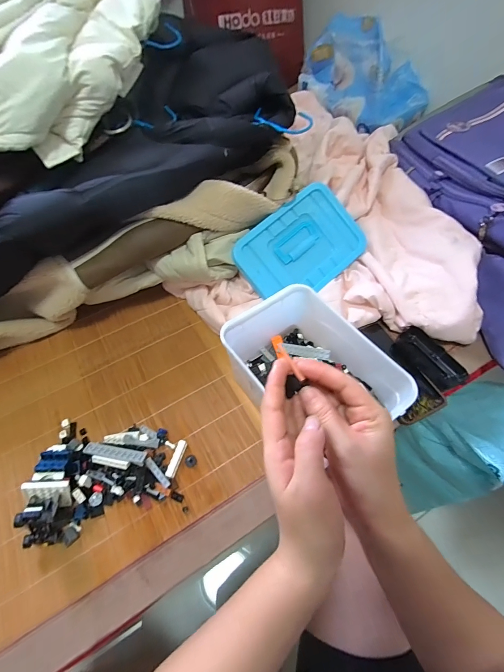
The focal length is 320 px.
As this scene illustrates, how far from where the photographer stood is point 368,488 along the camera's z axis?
236 millimetres

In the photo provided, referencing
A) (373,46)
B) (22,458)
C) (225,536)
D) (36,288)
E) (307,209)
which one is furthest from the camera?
(373,46)

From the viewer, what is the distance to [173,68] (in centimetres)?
55.6

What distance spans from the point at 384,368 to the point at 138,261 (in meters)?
0.38

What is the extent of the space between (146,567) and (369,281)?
503 millimetres

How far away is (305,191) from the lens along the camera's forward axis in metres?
0.54

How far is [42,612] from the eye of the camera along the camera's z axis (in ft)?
1.12

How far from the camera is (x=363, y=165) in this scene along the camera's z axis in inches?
24.93

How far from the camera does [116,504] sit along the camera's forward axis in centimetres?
40.1

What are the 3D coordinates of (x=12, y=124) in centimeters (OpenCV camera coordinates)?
(-29.8, -26.4, 39.4)

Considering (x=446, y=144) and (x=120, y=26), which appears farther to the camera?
(x=446, y=144)

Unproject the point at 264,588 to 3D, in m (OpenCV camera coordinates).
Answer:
(0.009, 0.189, 0.237)

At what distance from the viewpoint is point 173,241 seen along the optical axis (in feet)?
1.59

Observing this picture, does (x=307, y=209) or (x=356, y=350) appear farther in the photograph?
(x=307, y=209)

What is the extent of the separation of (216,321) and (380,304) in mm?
261

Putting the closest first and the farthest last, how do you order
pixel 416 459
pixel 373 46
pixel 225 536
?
pixel 225 536 < pixel 416 459 < pixel 373 46

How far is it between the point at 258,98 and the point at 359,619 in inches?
29.54

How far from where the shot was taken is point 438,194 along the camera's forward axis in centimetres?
58.1

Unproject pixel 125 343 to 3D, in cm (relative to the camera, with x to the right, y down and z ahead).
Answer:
(-21.5, 1.3, 53.7)

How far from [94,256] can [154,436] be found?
0.28 m

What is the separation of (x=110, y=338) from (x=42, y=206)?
0.23 meters

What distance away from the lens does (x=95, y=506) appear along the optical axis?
395 mm

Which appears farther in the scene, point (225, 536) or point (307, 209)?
point (307, 209)
